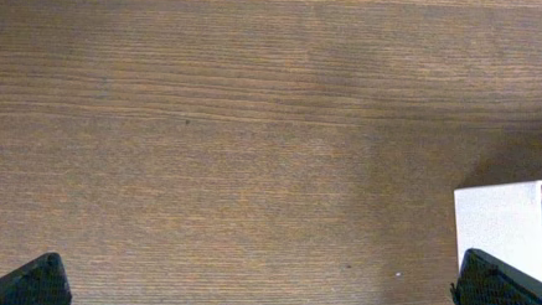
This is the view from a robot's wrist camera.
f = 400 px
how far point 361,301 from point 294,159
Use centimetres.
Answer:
11.3 cm
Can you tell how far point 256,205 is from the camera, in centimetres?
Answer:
30.4 cm
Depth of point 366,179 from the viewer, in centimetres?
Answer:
30.9 cm
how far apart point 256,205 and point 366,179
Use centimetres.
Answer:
8.6 cm
